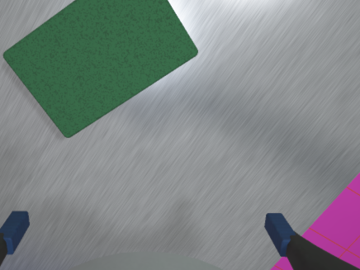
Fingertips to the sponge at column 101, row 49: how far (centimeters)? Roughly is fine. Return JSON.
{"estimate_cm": 9}
